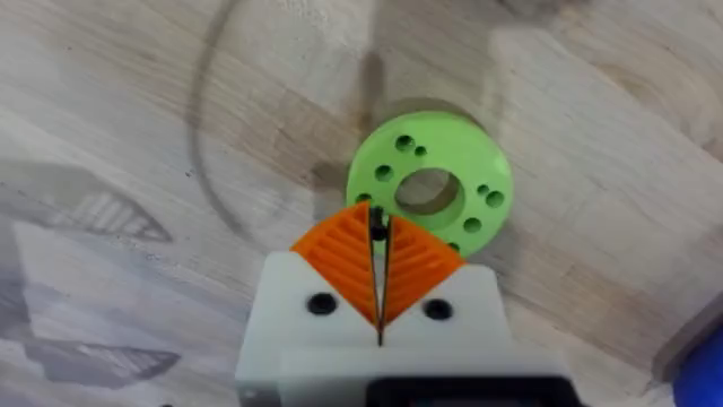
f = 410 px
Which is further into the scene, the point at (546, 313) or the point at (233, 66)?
the point at (546, 313)
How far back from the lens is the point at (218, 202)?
24.5 cm
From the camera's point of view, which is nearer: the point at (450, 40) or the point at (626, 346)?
the point at (450, 40)
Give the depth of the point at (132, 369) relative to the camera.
30.7 cm
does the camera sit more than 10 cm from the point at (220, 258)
yes
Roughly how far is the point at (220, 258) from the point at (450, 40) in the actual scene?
18.6 cm
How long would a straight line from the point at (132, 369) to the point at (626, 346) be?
35.8 cm
